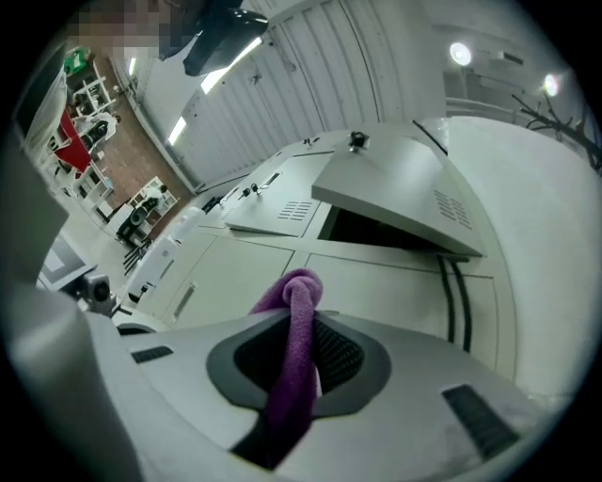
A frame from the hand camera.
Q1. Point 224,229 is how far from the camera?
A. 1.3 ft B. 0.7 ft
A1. A

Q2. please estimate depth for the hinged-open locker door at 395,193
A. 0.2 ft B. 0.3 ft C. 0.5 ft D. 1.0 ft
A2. C

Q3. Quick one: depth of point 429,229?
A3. 0.4 ft

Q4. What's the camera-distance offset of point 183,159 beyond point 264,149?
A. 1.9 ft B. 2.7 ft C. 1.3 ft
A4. B

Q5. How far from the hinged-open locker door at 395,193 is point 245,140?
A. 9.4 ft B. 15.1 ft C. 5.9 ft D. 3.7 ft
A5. A

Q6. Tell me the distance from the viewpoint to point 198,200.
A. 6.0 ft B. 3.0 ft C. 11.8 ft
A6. C

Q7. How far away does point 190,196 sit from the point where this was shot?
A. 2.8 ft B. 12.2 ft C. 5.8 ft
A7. B

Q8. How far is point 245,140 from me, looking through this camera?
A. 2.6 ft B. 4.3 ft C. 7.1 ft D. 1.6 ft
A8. C

